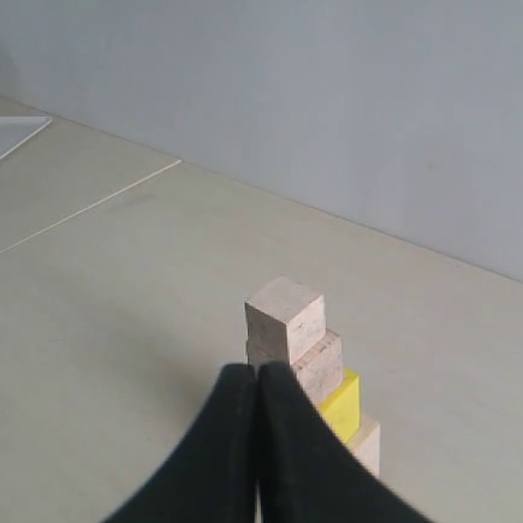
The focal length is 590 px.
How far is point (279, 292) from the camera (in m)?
0.418
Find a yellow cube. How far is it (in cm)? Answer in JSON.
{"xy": [340, 409], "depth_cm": 44.4}
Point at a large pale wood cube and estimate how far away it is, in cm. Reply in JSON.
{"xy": [364, 443], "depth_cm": 47.9}
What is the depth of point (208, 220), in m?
0.911
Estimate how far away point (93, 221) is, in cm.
94.8
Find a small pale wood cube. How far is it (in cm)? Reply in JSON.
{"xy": [284, 313], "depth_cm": 40.0}
